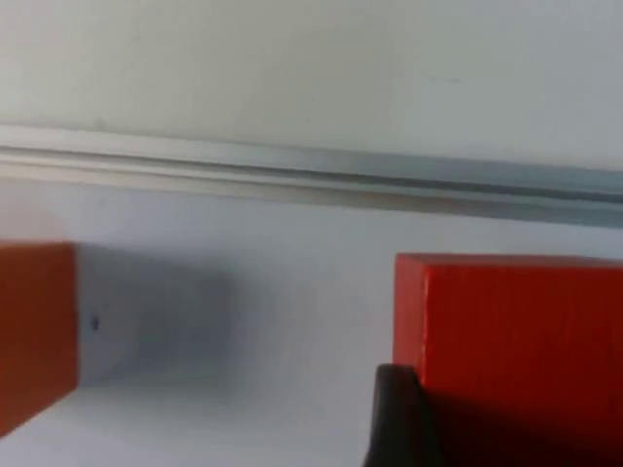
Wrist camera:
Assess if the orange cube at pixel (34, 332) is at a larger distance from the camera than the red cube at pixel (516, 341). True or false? True
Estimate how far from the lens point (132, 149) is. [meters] Approximately 0.188 m
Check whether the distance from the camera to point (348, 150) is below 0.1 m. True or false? False
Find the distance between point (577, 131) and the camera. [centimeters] Approximately 18.5 cm
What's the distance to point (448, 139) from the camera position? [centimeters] Approximately 18.6 cm
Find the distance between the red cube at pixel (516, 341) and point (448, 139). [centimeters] Approximately 9.9 cm
